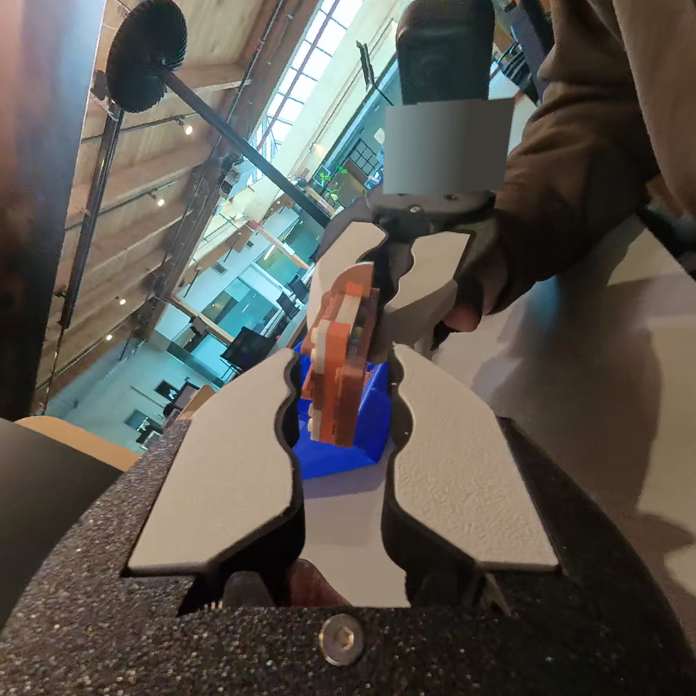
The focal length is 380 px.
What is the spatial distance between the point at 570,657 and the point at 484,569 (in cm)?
1.6

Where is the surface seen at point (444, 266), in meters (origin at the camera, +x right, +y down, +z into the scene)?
(0.047, -0.037, 0.188)

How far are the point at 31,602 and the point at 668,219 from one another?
1.389 feet

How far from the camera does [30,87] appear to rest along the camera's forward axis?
7.056ft

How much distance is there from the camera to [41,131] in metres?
2.290

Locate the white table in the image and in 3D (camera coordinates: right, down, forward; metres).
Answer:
[581, 393], at (0.142, 0.030, 0.231)

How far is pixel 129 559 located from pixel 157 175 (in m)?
6.075

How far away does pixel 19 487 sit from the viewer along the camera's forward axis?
1.738 ft

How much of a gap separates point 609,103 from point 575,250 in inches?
4.03

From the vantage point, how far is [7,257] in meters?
2.965

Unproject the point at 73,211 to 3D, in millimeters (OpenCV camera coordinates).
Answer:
(-2891, -1387, 4161)

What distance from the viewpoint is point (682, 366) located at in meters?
0.193

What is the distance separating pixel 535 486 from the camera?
74 millimetres

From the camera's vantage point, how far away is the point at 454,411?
9.5 centimetres

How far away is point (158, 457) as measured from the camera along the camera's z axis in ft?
0.265

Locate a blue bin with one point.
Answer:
[344, 457]
